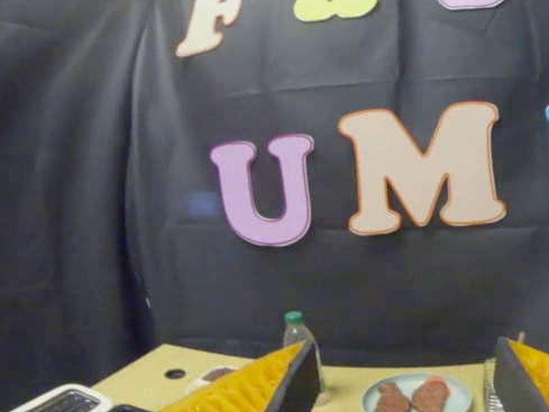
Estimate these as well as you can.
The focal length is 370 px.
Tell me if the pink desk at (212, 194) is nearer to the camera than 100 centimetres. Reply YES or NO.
not found
